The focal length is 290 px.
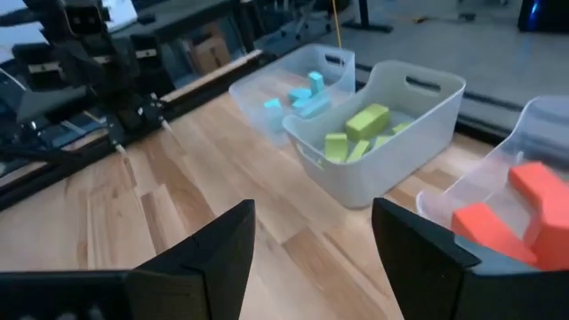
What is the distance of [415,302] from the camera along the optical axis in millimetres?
76

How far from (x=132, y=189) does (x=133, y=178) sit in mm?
34

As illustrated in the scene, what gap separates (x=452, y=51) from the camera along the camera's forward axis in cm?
239.0

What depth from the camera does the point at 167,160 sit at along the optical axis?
0.540m

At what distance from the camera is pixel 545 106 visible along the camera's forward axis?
0.274m

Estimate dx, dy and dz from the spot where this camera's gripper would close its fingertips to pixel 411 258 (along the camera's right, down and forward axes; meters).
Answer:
(0.022, 0.008, -0.032)

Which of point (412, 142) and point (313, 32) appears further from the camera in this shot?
point (313, 32)

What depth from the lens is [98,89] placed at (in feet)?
1.818

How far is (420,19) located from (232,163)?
341.3cm

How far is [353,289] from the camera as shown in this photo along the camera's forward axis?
0.271 meters

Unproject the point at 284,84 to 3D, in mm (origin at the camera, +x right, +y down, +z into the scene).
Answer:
(-11, -154, 582)

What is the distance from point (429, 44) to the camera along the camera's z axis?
259.1 cm

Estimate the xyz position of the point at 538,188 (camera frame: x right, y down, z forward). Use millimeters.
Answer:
(238, 26, 273)

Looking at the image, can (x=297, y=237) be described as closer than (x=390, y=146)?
No

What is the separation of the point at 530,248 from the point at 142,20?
124.6 cm

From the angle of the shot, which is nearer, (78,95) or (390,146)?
(390,146)

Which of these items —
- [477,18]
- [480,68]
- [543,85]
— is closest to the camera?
[543,85]

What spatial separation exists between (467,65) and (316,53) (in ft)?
6.955

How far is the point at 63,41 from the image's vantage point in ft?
1.403

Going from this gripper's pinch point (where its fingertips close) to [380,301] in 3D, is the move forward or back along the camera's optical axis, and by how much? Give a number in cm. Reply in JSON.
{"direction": "forward", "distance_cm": 14.8}

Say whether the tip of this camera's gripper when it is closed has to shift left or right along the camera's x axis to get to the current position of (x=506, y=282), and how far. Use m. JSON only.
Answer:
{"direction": "right", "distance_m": 0.026}

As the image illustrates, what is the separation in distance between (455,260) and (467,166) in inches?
13.02

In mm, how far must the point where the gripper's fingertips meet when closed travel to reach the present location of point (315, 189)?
275

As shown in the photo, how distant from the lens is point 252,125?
1.800ft

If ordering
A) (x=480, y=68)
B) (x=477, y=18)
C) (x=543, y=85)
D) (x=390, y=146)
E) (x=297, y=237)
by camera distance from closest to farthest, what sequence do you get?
(x=390, y=146) → (x=297, y=237) → (x=543, y=85) → (x=480, y=68) → (x=477, y=18)

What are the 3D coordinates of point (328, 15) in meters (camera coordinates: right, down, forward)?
(0.497, -1.888, 3.720)

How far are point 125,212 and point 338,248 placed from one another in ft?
1.133
